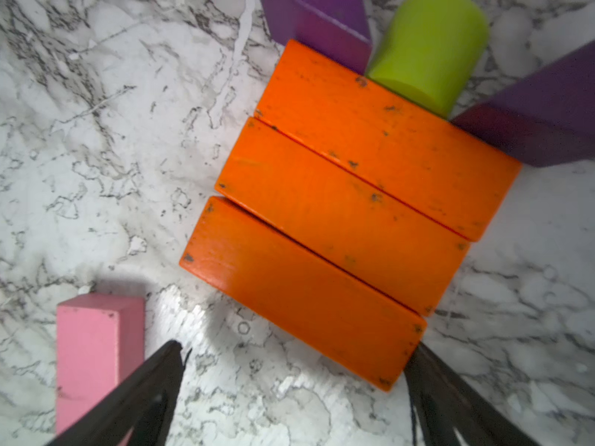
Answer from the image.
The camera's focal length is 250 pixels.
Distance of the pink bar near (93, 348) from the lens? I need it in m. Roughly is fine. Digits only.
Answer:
0.10
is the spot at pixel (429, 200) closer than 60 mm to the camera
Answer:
no
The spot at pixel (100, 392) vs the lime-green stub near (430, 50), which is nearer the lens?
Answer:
lime-green stub near (430, 50)
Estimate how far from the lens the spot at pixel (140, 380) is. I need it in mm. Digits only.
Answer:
74
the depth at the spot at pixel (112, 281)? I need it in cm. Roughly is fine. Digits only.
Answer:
11
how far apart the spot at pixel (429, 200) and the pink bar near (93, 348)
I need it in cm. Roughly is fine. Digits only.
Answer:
14
